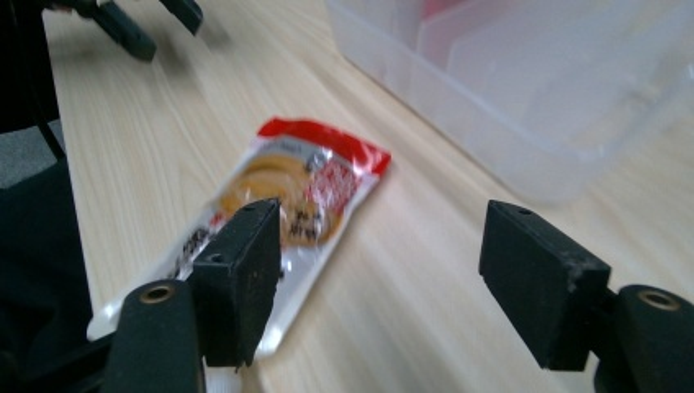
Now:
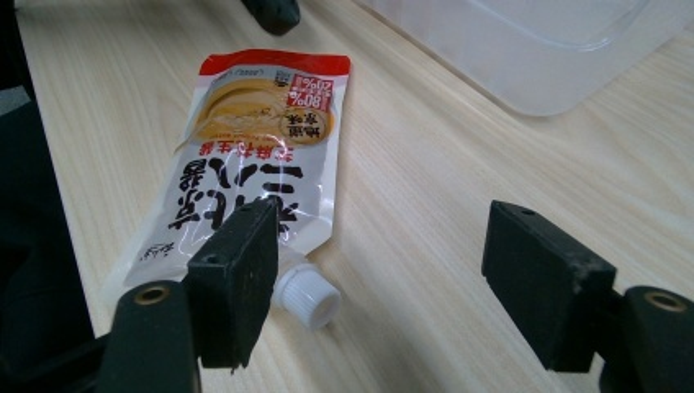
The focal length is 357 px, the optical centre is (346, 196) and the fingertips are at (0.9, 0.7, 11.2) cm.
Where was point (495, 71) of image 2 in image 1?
[500, 159]
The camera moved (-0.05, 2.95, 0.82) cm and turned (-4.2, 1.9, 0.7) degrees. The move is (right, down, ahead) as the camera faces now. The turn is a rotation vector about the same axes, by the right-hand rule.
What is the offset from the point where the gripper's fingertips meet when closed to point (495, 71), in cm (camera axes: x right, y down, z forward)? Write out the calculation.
Match in image 1: (500, 159)
Lens distortion: small
Without the rotation = (500, 159) rotated by (4.2, -1.9, -0.7) degrees = (487, 131)
Shift in y = 131 − 71 = 60 px
Pixels from centre = 131 − 196 = -65 px
Depth = (focal length × move down − pixels from centre × move ahead) / shift = (357 × 2.95 − (-65) × 0.82) / 60 = (1053.15 − (-53.3)) / 60 = 1106.45 / 60 = 18.4 cm
Right of the camera = (x − centre x) × depth / focal length = (495 − 346) × 18.4 / 357 = 7.7 cm
Down from the camera = (y − centre y) × depth / focal length = (71 − 196) × 18.4 / 357 = -6.4 cm
From the fingertips = (right, down, depth) − fingertips = (7.7, -6.4, 18.4) − (0.9, 0.7, 11.2) = (6.8, -7.1, 7.2) cm
Between the fingers? no
